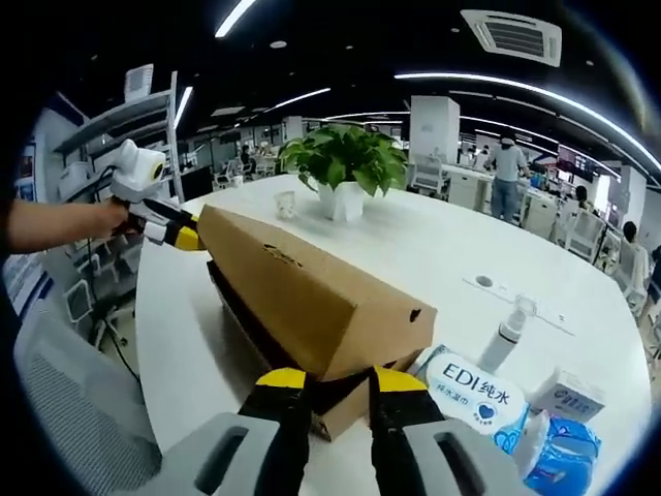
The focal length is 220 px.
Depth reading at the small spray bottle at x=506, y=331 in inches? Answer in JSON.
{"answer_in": 6.9}
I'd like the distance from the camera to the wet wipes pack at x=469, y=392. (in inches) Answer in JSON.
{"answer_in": 5.7}
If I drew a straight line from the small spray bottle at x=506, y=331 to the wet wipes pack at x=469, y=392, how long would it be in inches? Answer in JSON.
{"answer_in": 3.2}
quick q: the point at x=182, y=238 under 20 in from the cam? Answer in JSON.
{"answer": true}
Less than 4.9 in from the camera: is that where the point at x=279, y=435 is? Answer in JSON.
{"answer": true}
